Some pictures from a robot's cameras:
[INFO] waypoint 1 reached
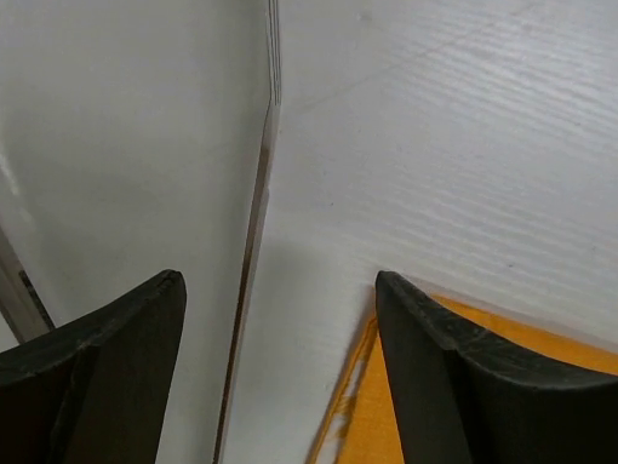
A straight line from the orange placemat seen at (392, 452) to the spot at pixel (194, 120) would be 0.17 meters long.
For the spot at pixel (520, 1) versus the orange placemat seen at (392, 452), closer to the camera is the spot at pixel (520, 1).
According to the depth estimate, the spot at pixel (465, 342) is 0.09 meters from the camera.
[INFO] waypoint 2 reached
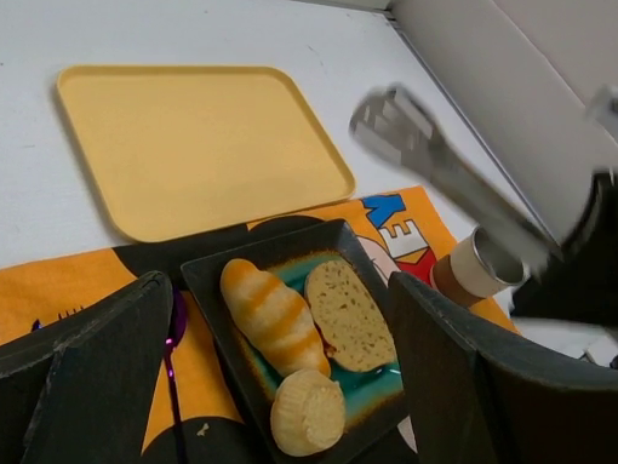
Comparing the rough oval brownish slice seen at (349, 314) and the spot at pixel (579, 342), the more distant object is the spot at pixel (579, 342).
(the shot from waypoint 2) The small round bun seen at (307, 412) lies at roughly 0.35 meters from the camera.
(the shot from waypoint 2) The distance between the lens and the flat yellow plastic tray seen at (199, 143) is 0.51 meters.
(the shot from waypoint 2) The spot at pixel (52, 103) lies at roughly 0.45 meters from the camera.
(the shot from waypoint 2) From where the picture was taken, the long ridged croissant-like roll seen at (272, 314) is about 0.39 meters away.
